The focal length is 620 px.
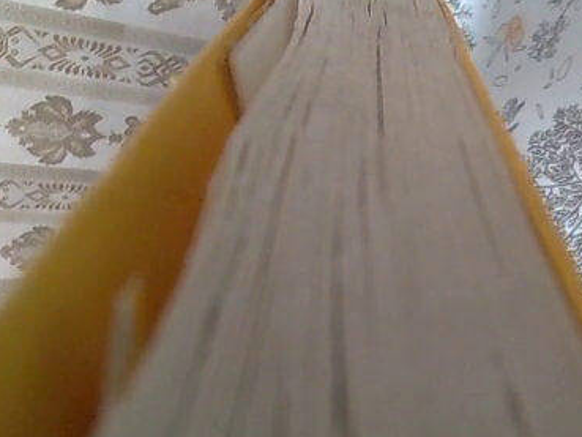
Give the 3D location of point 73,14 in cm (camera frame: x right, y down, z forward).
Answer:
(-15.7, -14.7, 47.6)

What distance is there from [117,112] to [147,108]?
0.081 feet

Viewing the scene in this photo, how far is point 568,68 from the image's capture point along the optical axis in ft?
0.871

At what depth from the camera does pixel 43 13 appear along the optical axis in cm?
46.8

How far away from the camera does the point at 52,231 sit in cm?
60.1

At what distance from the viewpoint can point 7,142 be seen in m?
0.525

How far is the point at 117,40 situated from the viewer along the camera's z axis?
19.71 inches

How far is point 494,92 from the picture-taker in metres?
0.306

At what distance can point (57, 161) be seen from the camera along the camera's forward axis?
55.3cm

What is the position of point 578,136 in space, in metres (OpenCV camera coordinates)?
(0.125, -0.036, 0.259)

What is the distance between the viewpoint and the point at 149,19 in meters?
0.497

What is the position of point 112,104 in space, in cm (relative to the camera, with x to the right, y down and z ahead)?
(-14.6, -9.3, 53.4)

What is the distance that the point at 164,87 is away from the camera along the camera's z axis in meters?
0.540
